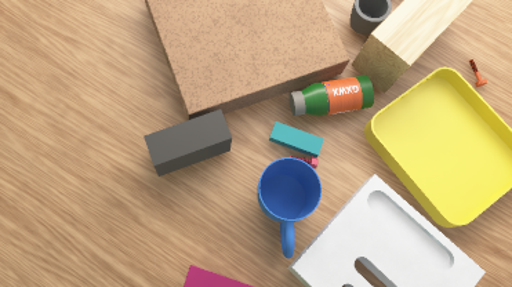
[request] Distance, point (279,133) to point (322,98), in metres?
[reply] 0.07m.
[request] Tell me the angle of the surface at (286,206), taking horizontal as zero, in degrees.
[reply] 0 degrees.
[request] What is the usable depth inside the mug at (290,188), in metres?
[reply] 0.06m.
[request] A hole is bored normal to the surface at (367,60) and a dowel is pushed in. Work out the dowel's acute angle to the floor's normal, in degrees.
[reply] 90 degrees.
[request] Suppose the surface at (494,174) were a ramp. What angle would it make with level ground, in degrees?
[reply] 0 degrees.
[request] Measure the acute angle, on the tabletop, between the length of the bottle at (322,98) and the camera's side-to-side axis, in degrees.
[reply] 12 degrees.
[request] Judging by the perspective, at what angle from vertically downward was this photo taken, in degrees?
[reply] 16 degrees.
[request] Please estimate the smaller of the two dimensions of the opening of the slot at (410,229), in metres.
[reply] 0.03m.
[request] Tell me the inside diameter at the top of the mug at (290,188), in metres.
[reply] 0.07m.
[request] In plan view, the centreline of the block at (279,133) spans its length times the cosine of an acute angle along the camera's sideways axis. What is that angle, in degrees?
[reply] 20 degrees.
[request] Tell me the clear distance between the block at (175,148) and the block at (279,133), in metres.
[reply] 0.05m.
